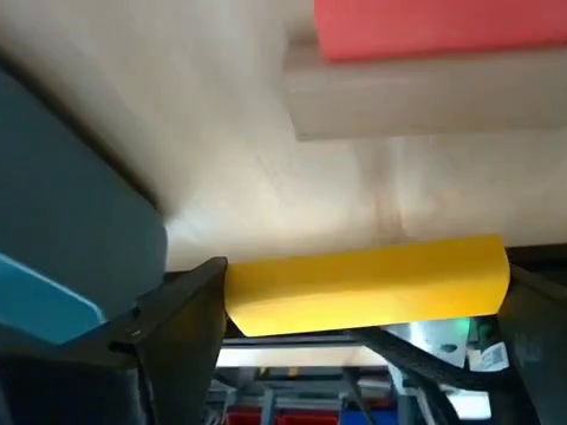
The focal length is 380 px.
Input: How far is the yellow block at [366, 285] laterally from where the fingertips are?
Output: left 2 mm
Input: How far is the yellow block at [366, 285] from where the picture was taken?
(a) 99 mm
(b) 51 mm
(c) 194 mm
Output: (a)
